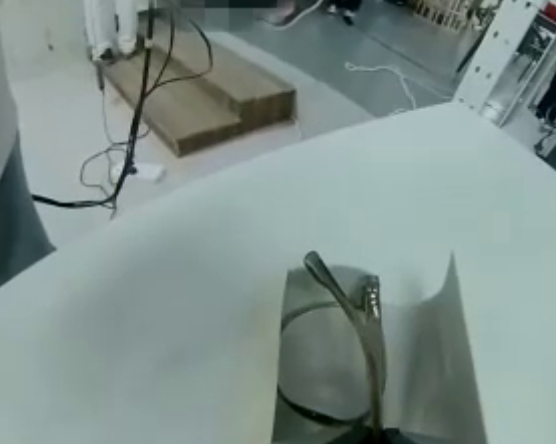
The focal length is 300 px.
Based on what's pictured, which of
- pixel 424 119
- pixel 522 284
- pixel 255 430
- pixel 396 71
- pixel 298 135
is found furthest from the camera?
pixel 396 71

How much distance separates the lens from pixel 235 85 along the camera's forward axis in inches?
61.29

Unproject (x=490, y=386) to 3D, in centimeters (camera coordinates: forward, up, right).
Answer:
(12.5, -9.3, 11.6)

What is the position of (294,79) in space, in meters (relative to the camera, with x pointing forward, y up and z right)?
(1.827, 0.863, 0.063)

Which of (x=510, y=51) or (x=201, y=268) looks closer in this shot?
(x=201, y=268)

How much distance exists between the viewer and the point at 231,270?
0.580 ft

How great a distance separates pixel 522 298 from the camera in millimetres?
164

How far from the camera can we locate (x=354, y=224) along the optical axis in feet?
0.67

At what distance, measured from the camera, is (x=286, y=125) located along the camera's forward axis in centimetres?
158.8

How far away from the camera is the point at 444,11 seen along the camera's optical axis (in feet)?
11.31

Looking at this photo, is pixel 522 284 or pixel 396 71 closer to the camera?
pixel 522 284

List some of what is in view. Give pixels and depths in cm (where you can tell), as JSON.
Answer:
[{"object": "open pale glasses case", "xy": [430, 346]}, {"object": "white table", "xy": [161, 302], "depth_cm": 16.2}]

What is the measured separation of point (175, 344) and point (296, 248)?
0.285 feet

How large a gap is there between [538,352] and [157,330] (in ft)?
0.76

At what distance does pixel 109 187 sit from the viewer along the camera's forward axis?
4.110 ft

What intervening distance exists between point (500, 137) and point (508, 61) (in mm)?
133

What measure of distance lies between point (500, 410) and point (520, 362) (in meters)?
0.04

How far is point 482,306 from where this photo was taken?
0.16 metres
